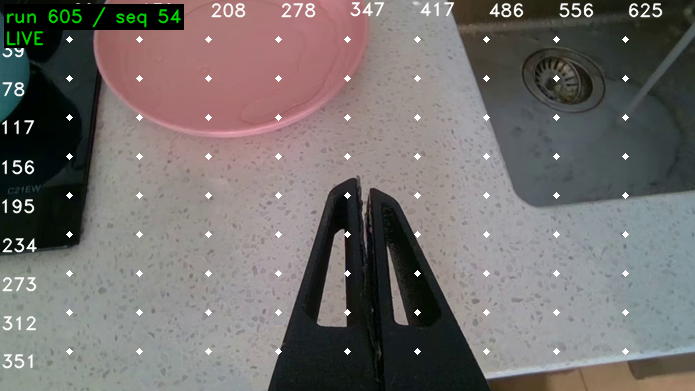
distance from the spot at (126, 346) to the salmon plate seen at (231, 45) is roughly 24.2 centimetres
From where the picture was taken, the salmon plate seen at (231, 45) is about 35.5 centimetres away.
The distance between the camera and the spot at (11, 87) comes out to 28.6 centimetres.
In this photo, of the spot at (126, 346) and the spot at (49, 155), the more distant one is the spot at (49, 155).
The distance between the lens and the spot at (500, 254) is 29.0 centimetres.
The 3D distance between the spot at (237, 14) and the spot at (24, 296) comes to 27.0 centimetres.
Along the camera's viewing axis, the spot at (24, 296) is 25.3 centimetres out.
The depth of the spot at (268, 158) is 31.3 centimetres.
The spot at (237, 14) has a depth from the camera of 37.2 centimetres.
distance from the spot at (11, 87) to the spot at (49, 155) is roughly 5.0 centimetres
